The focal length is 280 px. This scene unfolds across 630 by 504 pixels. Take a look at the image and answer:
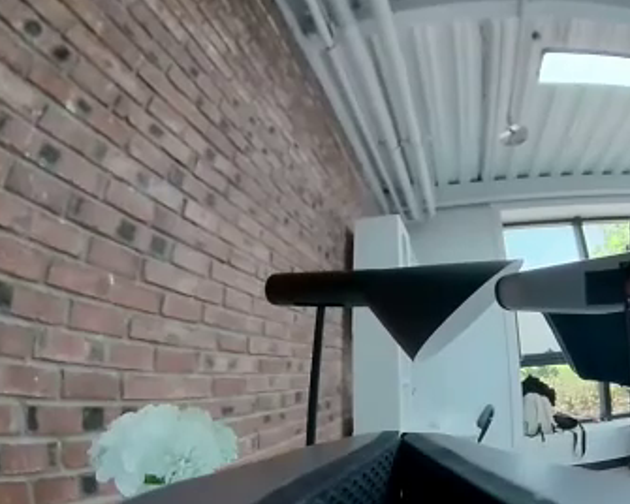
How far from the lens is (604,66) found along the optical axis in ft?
2.966

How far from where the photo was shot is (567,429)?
1483 mm

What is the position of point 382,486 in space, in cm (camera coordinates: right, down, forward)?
(1.9, 8.1, 7.7)

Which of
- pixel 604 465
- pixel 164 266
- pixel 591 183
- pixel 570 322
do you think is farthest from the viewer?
pixel 591 183

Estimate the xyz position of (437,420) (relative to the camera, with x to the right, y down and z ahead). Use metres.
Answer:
(0.596, 0.874, 1.210)

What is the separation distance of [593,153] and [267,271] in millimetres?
3033

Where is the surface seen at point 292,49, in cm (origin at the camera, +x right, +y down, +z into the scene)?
(-15.2, -96.6, 128.5)

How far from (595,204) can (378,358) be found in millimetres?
2861

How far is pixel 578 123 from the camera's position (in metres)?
1.652

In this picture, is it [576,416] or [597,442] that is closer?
[597,442]

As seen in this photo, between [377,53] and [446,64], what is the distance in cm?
52.4

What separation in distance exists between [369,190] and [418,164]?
0.445 meters

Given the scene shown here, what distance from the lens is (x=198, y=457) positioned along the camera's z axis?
21.1 cm

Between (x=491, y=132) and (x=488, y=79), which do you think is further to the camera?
(x=491, y=132)

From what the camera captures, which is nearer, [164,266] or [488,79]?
[164,266]

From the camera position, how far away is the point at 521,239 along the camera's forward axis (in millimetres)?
2524

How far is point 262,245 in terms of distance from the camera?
98.1cm

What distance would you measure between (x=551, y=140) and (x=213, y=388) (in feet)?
9.656

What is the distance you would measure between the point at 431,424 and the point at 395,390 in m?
0.289

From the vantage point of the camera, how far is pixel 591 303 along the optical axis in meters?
0.104

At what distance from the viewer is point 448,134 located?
2.172m

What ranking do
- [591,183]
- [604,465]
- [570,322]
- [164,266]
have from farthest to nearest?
[591,183]
[604,465]
[164,266]
[570,322]

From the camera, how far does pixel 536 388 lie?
185.8cm
